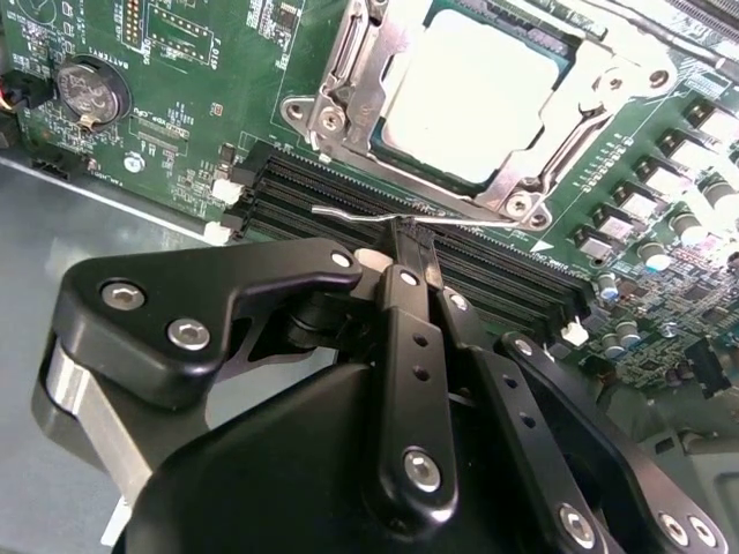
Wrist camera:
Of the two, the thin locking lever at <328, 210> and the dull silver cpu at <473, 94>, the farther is the thin locking lever.
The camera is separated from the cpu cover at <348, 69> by 0.134 m.
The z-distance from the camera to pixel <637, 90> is 0.131 m.
